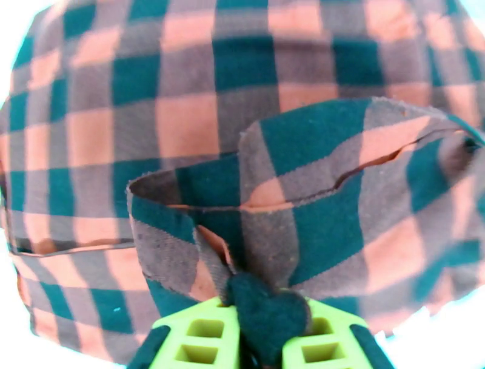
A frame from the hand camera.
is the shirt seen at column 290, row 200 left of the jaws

no

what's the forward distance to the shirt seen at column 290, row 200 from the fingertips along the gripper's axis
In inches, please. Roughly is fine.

3 inches

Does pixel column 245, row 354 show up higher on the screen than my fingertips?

no

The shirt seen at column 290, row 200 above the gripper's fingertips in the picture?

yes

